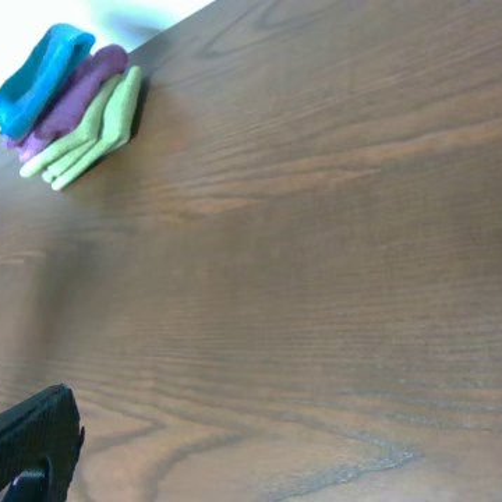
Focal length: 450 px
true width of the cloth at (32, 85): 5.5 cm
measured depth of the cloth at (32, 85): 54.3 cm
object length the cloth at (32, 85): 15.5 cm
